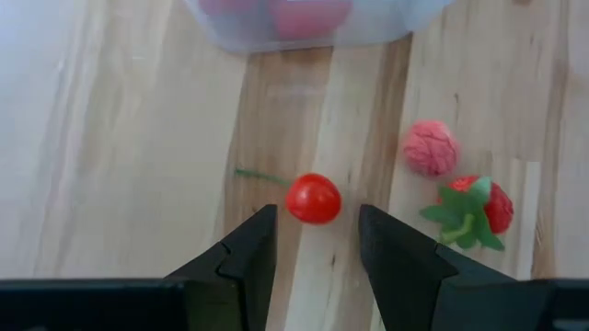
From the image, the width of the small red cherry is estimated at 25mm.
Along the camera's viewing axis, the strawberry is 132mm out.
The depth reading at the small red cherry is 133mm.
